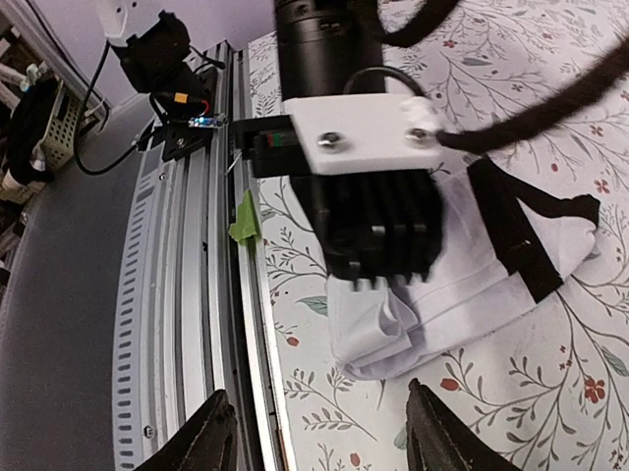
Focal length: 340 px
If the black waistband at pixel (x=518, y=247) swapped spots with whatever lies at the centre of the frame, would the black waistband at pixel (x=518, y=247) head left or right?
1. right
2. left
2
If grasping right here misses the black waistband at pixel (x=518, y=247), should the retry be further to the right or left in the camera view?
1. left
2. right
2
